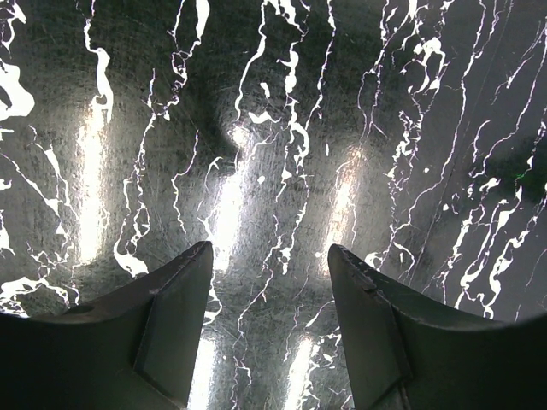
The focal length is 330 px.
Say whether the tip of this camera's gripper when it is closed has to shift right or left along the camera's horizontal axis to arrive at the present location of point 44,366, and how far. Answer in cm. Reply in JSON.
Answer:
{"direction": "left", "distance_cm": 3.1}

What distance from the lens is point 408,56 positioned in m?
0.26

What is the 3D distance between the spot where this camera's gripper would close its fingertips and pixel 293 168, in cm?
13.2

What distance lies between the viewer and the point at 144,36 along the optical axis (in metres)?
0.21

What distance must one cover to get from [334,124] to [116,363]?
0.24 m

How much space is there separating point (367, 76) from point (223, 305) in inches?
8.91

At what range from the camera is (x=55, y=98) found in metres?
0.21

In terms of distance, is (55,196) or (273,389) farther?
(273,389)

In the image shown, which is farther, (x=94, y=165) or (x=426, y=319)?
(x=94, y=165)

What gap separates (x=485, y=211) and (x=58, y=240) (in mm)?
388

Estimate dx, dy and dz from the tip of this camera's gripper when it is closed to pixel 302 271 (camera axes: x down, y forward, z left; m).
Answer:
(0.038, 0.156, -0.027)

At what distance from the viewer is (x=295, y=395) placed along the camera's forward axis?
356 mm

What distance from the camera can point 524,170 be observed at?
1.099ft

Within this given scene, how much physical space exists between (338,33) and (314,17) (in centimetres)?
2.2

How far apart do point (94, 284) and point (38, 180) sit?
0.09 m

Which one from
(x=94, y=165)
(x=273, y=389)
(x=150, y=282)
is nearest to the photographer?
(x=150, y=282)

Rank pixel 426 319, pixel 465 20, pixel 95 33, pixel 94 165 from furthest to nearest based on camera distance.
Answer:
pixel 465 20 → pixel 94 165 → pixel 95 33 → pixel 426 319

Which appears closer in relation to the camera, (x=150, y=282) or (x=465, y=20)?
(x=150, y=282)

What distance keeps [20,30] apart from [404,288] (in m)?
0.25

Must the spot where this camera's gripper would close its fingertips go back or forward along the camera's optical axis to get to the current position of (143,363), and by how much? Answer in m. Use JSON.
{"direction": "back", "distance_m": 0.076}

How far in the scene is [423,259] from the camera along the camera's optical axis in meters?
0.34

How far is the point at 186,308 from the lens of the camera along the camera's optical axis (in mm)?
107

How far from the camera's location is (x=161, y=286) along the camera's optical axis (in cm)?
9.0

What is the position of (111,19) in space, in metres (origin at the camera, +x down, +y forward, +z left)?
(-0.118, 0.206, 0.102)

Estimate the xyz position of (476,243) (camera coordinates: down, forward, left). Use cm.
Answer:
(3.8, 35.2, -21.5)

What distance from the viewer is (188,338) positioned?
0.364 feet

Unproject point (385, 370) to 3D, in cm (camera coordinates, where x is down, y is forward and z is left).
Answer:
(3.9, 7.9, -2.6)
